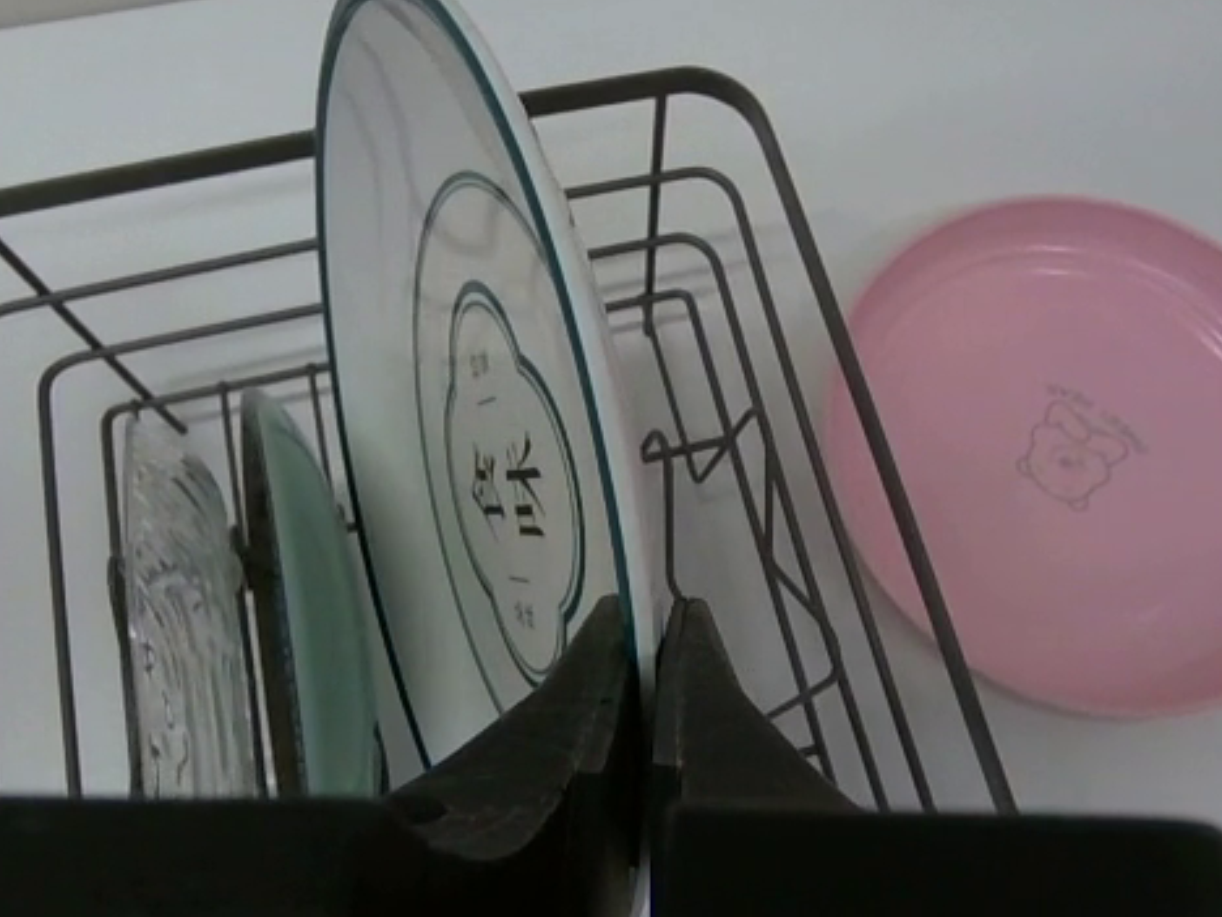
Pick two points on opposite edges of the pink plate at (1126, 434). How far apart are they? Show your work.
Actual span ≈ 19.7 cm
Edge pixels: (1041, 198), (1219, 701)
Apparent span = √((1219 − 1041)² + (701 − 198)²) = 534 px
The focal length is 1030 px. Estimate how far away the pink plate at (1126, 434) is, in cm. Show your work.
Distance from the camera = focal length × actual span ÷ apparent span = 1030 × 19.7 ÷ 534 = 38.0 cm
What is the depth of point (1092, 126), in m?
0.440
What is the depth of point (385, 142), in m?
0.191
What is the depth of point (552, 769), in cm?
8.5
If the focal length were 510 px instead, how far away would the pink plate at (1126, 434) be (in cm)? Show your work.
Distance from the camera = focal length × actual span ÷ apparent span = 510 × 19.7 ÷ 534 = 18.8 cm
